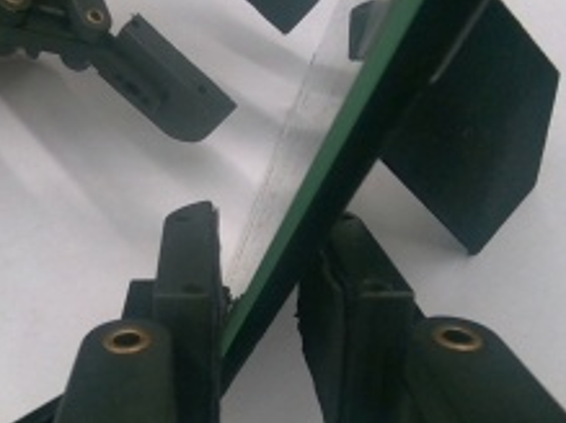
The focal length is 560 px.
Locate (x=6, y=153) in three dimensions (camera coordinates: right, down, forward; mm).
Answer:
(-114, -24, 219)

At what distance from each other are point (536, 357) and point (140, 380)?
150mm

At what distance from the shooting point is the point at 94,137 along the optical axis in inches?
8.96

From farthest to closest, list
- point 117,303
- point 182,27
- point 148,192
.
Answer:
point 182,27
point 148,192
point 117,303

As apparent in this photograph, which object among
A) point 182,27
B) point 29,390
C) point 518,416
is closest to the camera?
point 518,416

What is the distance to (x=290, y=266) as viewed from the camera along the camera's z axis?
0.075 metres

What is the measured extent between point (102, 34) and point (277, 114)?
0.335 feet

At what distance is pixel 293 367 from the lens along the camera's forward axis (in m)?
0.168

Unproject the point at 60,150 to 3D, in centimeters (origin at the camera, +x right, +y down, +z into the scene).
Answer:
(-9.2, -2.5, 22.2)

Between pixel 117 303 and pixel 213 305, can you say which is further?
pixel 117 303

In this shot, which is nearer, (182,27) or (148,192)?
(148,192)

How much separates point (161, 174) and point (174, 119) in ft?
0.150

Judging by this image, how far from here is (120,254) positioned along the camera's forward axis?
0.190 m

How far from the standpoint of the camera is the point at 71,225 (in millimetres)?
196

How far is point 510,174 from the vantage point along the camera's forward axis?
186 mm

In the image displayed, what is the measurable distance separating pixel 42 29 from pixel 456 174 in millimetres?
128

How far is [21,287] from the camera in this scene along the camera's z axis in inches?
6.98

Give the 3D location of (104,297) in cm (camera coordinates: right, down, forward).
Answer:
(-5.8, 2.8, 17.8)

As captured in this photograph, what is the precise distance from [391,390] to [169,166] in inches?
6.28

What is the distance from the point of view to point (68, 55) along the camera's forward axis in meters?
0.162

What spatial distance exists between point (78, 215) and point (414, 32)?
171 mm

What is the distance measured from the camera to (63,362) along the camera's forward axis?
0.162 m

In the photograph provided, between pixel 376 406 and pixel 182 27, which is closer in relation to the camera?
pixel 376 406
